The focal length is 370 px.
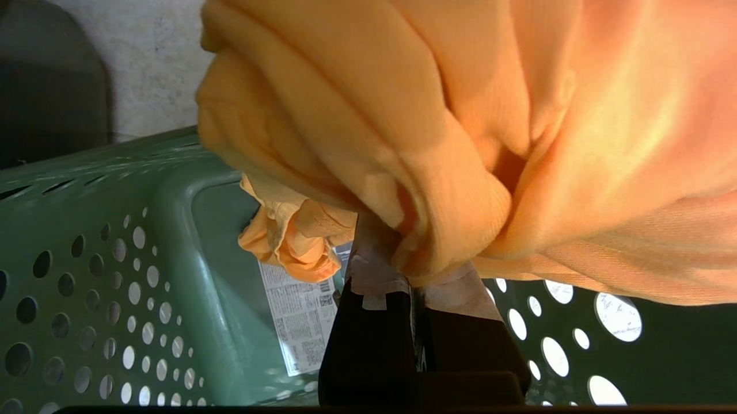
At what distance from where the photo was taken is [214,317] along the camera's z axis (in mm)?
424

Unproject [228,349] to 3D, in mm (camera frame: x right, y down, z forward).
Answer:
(-164, 170, 440)

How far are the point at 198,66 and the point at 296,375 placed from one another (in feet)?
1.24

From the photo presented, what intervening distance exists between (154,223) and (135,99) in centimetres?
12.6

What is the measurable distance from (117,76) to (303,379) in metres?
0.40

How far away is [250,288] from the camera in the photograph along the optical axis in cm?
43.5

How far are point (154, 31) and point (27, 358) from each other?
0.30m

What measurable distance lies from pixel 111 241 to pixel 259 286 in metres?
0.18

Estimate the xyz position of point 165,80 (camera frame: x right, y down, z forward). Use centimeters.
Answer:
(-20.4, -12.5, 37.8)

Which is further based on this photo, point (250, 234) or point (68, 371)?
point (250, 234)

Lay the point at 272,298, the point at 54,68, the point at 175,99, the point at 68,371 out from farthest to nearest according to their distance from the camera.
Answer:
the point at 272,298 → the point at 175,99 → the point at 54,68 → the point at 68,371

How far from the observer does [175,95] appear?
1.259ft

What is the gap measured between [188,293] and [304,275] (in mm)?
133

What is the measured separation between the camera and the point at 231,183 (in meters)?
0.40

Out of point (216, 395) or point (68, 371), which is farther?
point (216, 395)

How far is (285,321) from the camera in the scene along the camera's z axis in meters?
0.45

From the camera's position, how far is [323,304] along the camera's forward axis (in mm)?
456

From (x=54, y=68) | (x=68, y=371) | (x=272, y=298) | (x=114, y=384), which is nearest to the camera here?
(x=68, y=371)

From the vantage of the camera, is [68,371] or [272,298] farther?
[272,298]

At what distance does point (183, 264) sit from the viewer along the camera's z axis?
15.48 inches

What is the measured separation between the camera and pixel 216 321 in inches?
16.77

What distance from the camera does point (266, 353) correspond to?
1.505 feet

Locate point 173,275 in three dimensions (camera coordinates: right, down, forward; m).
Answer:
(-0.199, 0.072, 0.382)
